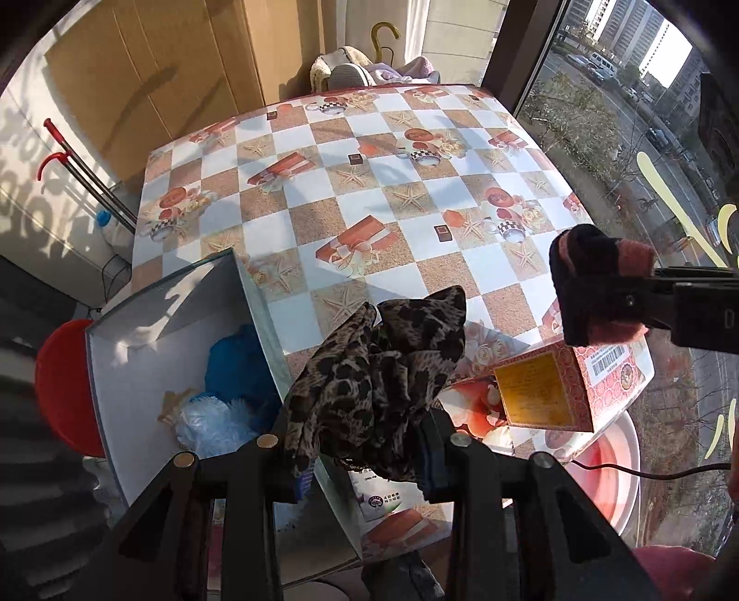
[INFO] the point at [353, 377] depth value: 0.07 m
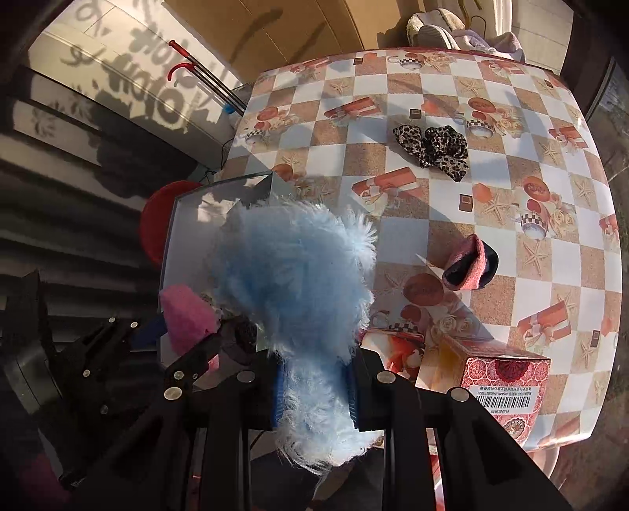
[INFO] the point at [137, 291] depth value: 0.98 m
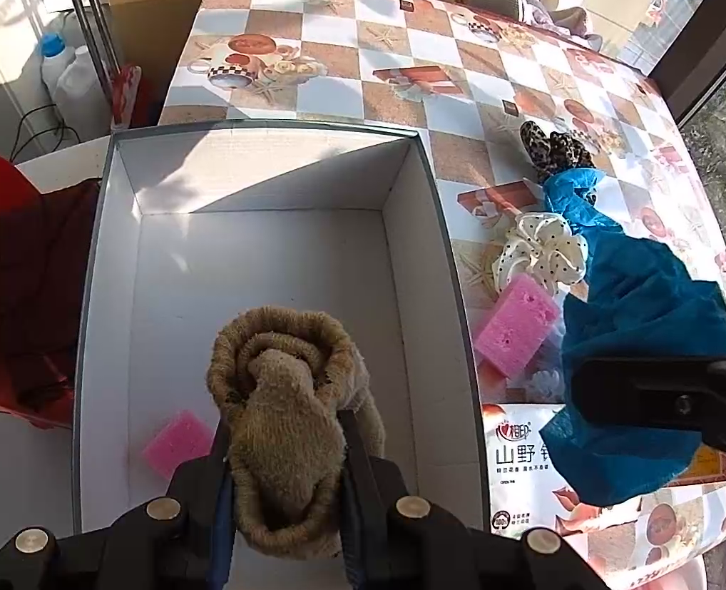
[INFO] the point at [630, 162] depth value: 0.50 m
